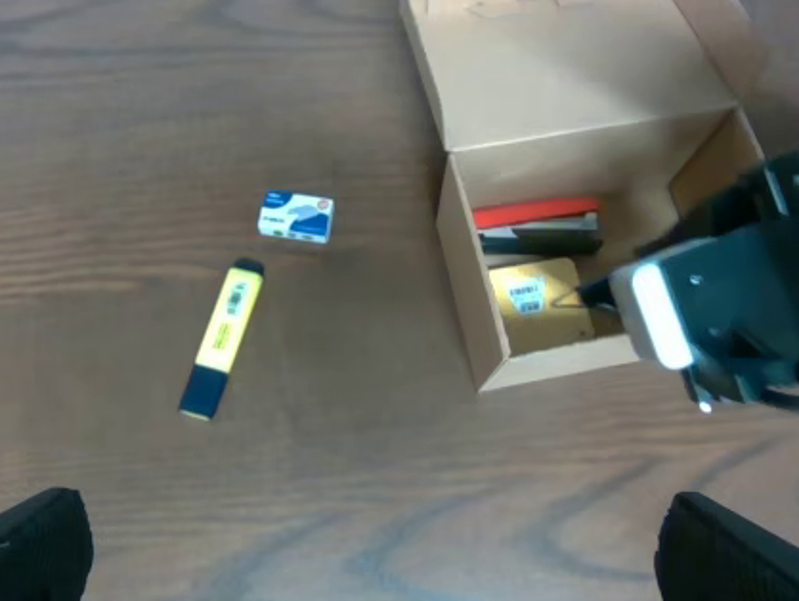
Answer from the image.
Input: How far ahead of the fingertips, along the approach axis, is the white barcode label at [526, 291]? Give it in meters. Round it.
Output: 0.33 meters.
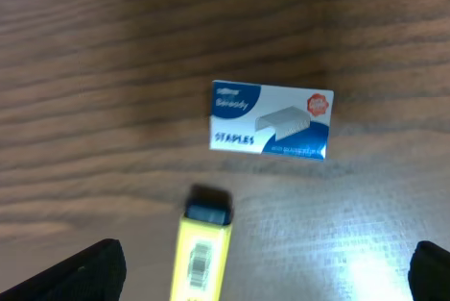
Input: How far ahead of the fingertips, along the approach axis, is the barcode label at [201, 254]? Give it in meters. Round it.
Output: 0.04 meters.
